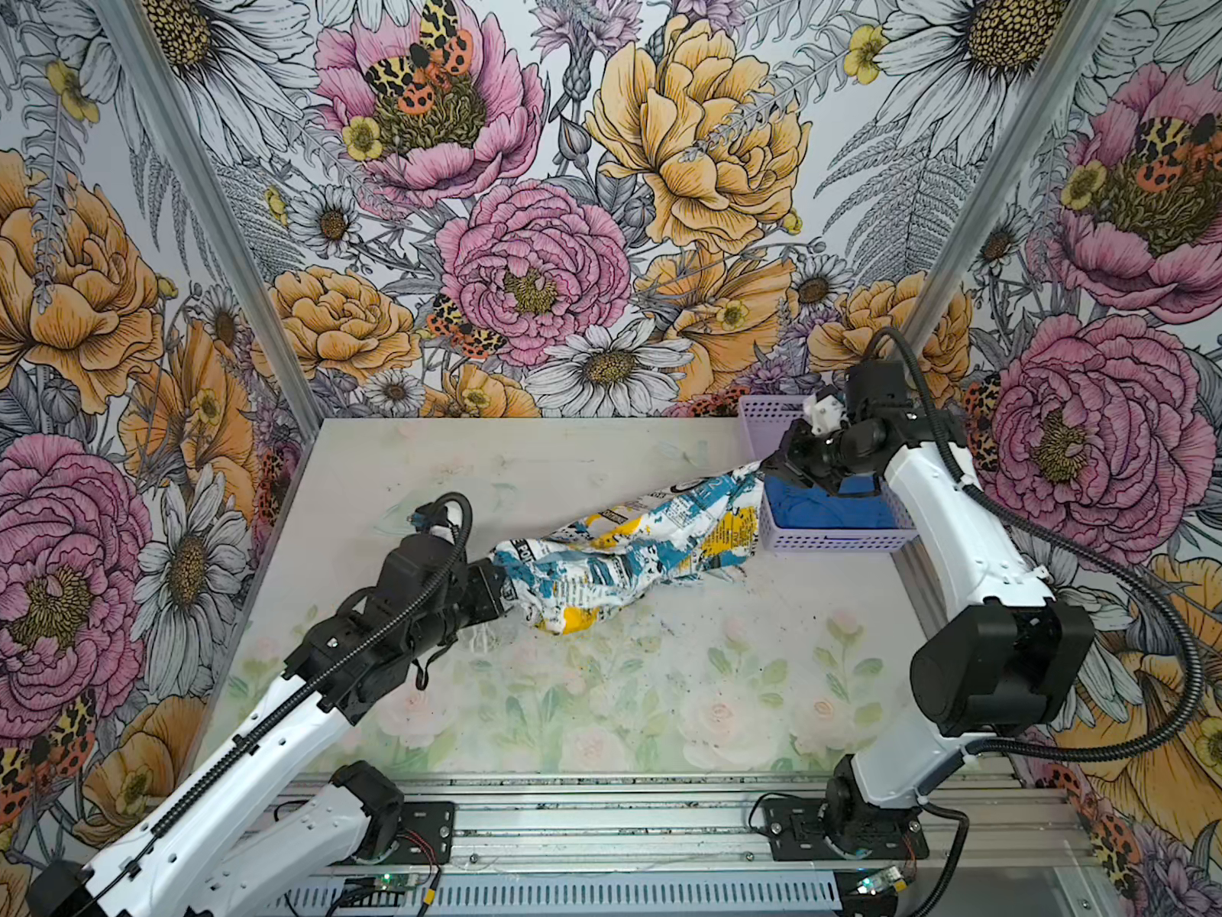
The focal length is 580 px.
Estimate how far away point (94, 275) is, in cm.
69.4
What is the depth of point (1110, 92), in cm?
71.9
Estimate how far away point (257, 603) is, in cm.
97.2
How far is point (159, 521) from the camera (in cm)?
81.1
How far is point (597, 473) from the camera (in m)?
1.157
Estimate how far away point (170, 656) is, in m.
0.829
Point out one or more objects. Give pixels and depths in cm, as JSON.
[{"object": "lavender plastic laundry basket", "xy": [768, 419], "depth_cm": 120.7}, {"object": "white teal yellow printed garment", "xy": [569, 577], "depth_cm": 76.8}, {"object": "aluminium mounting rail", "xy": [544, 821], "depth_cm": 78.1}, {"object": "blue cloth garment", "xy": [800, 503], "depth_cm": 105.4}, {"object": "white slotted cable duct", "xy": [774, 893], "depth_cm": 71.8}]
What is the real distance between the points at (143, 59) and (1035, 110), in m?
1.185
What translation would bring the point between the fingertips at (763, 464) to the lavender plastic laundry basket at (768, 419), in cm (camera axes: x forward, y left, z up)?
35.9, -13.2, 10.0
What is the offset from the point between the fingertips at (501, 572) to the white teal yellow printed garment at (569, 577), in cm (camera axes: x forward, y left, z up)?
2.7, -8.7, -1.1
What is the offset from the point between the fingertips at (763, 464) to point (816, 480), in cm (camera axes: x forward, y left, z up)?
-9.5, -3.8, -2.2
